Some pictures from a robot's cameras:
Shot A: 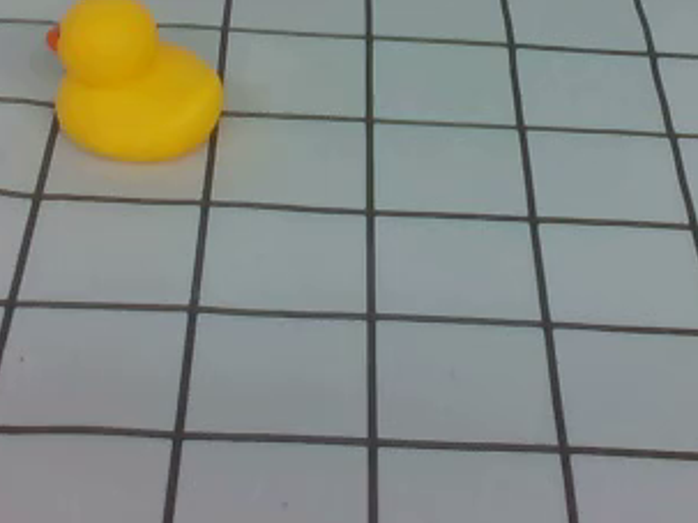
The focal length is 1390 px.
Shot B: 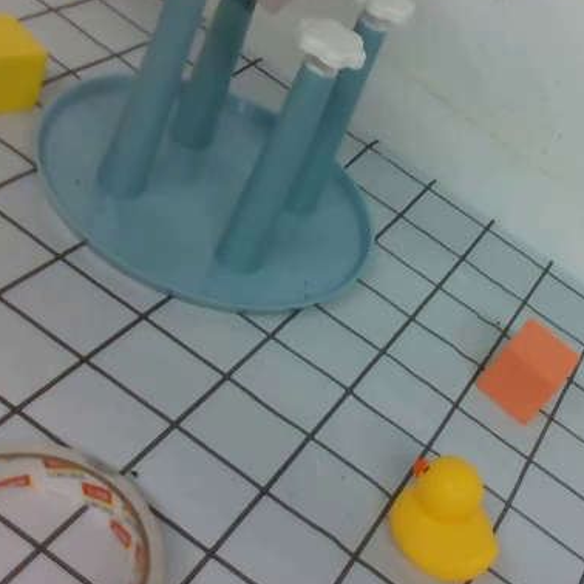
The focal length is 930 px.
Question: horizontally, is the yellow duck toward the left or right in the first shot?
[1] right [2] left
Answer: 2

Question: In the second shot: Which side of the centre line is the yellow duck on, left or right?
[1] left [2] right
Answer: 2

